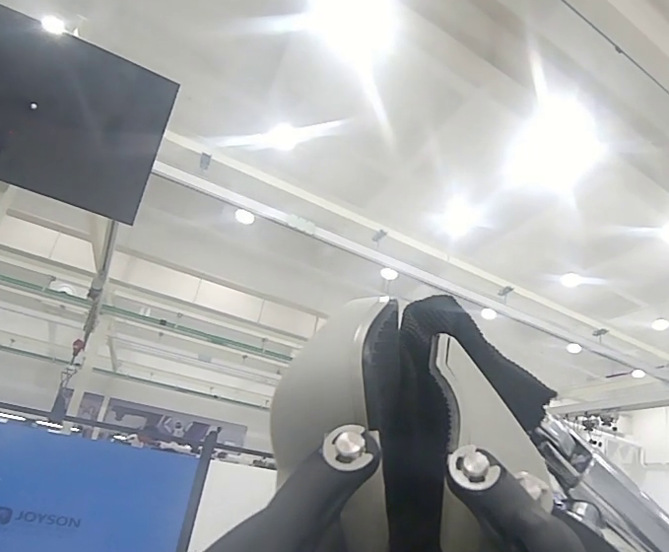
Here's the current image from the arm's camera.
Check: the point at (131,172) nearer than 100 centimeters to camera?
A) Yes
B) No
B
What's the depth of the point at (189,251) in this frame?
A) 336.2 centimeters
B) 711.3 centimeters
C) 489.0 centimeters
B
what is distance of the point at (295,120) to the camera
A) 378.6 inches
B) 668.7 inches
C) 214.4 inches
C
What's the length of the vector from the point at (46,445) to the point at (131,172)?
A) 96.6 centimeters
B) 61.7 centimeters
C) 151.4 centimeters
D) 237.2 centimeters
C
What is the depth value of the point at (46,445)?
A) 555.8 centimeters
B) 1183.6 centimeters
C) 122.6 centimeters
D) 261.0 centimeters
D
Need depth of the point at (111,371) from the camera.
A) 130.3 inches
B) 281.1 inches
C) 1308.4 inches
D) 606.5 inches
B
